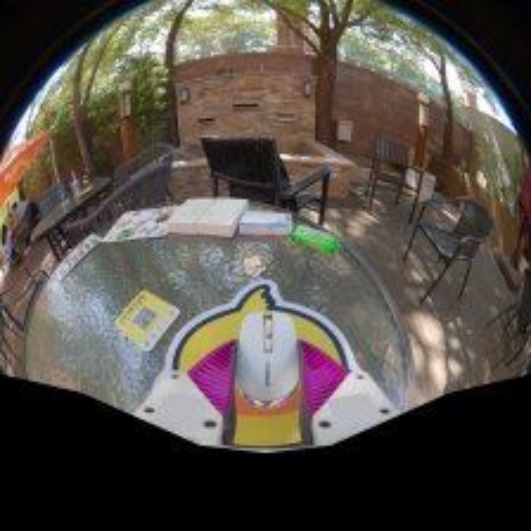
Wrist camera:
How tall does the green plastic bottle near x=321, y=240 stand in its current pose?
~2 cm
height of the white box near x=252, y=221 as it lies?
~2 cm
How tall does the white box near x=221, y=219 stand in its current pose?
~3 cm
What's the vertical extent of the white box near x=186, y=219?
~3 cm
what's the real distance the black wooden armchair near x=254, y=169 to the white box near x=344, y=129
~377 cm
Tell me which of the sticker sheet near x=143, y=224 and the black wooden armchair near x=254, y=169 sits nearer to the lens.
the sticker sheet
